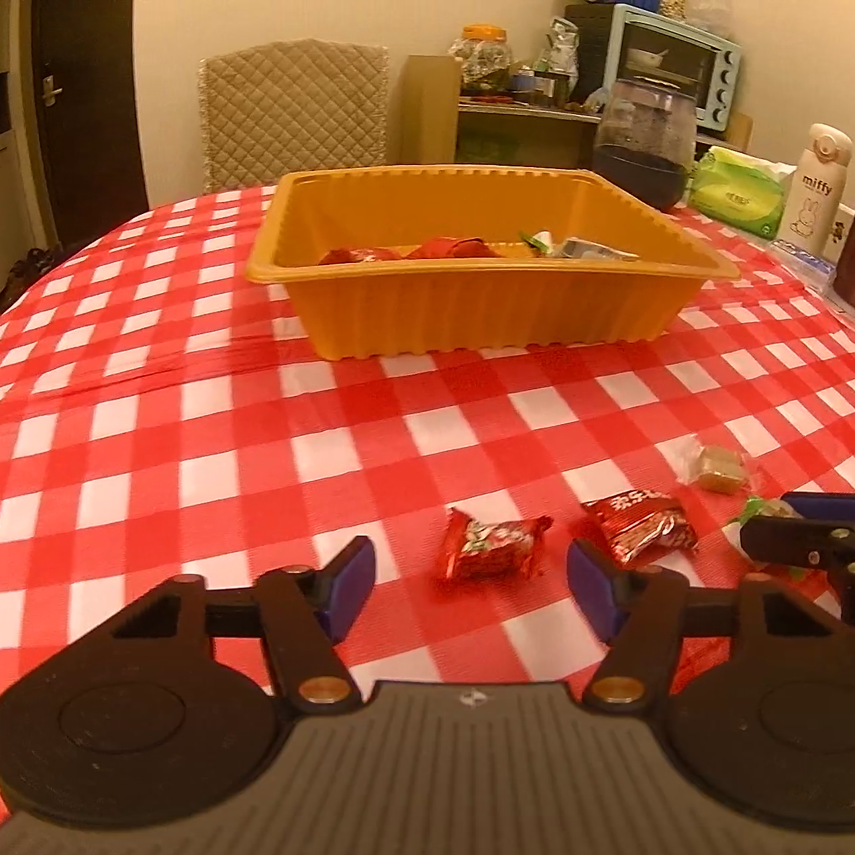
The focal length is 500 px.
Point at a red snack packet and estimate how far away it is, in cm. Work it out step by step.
Position in the image: (476, 552)
Opposite edges: (442, 544), (538, 551)
Apparent size = √((538 − 442)² + (551 − 544)²) = 96 px
True size ≈ 3.4 cm
Depth = focal length × true size / apparent size = 500 × 3.4 / 96 = 17.7 cm
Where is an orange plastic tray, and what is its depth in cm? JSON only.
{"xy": [390, 307], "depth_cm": 24.2}
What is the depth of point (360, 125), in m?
0.989
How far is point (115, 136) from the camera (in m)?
1.910
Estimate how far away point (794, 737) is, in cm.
4.3
